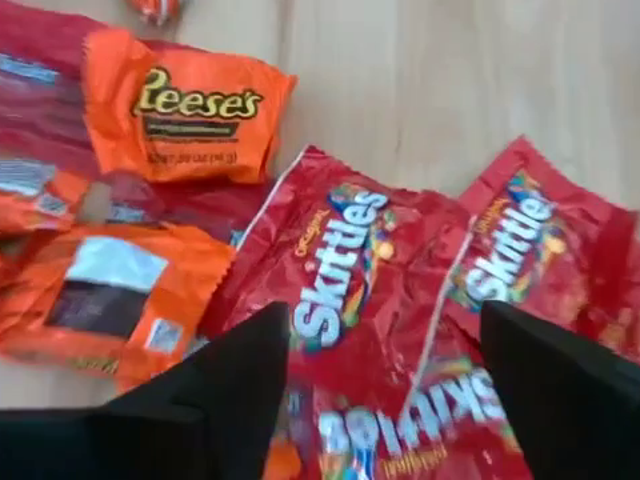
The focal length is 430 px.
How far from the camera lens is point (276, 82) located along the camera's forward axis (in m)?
0.165

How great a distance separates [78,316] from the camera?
12.8cm

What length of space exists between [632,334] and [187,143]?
0.169 meters

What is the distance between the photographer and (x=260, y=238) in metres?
0.151

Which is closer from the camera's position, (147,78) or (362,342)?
(362,342)

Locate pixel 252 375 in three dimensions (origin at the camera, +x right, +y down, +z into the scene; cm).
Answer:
(-1.2, 2.4, 7.6)

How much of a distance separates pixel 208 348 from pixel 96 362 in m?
0.068

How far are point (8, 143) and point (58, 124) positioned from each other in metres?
0.019

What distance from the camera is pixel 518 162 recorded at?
6.67 inches

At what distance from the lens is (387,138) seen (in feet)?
0.578

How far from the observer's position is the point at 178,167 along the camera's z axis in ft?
0.514

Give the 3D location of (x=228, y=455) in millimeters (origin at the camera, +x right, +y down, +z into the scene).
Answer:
(-14, 33, 67)

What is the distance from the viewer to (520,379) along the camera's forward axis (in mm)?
83

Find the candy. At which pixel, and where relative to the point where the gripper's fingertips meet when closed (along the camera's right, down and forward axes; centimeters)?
(356, 267), offset (-0.5, -1.1, 2.8)

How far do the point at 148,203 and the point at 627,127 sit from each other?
0.649 feet

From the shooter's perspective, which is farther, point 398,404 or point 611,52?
point 611,52

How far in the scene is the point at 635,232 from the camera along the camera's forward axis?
0.153 meters
